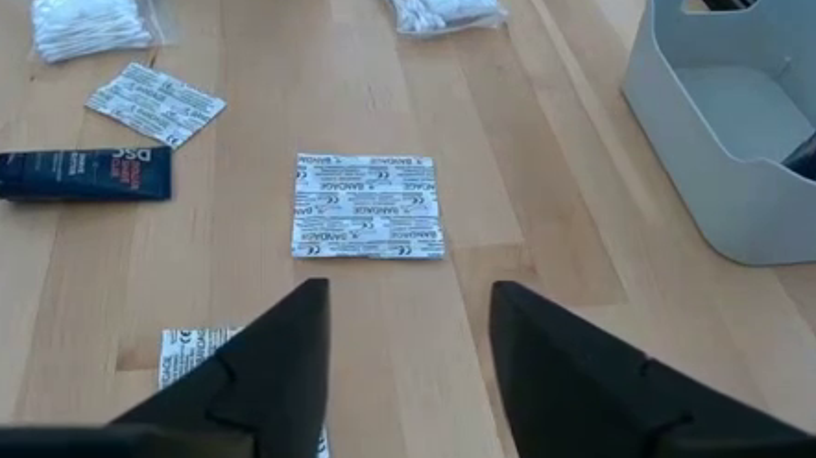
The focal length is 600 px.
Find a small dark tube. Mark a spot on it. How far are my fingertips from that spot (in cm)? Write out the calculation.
Where the fingertips would meet: at (417, 310), depth ~ 10.9 cm
Small dark tube: at (95, 174), depth ~ 36.9 cm
Ahead = object depth - fingertip depth = 36.9 - 10.9 = 26.0 cm
Right of the fingertips ~ -17.4 cm
Down from the fingertips ~ -3.9 cm
Straight-line distance = sqrt(ahead**2 + right**2 + down**2) = sqrt(26.0**2 + (-17.4)**2 + (-3.9)**2) = 31.5 cm
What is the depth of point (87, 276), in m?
0.341
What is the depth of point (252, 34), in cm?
49.0
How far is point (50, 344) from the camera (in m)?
0.314
